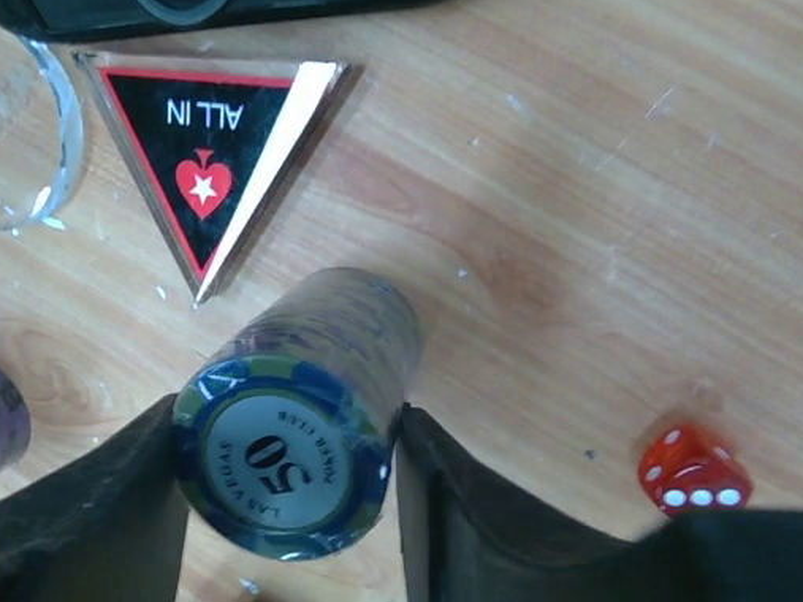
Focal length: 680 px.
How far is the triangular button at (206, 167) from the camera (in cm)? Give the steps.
True span ≈ 5.9 cm
Edges: (201, 300), (211, 59)
Apparent span = sqrt((211 - 201)^2 + (300 - 59)^2) = 241 px
Depth = focal length * true span / apparent span = 680 * 5.9 / 241 = 16.6 cm
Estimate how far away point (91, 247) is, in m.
0.192
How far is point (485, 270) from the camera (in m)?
0.164
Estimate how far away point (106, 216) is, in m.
0.187
